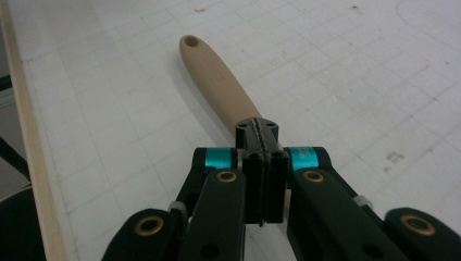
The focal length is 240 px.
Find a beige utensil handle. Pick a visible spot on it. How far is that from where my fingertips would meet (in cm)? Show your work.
Where the fingertips would meet: pixel (249, 143), depth ≈ 11.2 cm
Beige utensil handle: pixel (216, 83), depth ≈ 14.5 cm
Forward = object depth - fingertip depth = 14.5 - 11.2 = 3.3 cm
Right of the fingertips ≈ -1.7 cm
Down from the fingertips ≈ -3.5 cm
Total distance = √(forward² + right² + down²) = √(3.3² + (-1.7)² + (-3.5)²) = 5.1 cm
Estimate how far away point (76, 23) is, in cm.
20.9
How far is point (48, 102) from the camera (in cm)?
15.9
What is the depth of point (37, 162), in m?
0.14
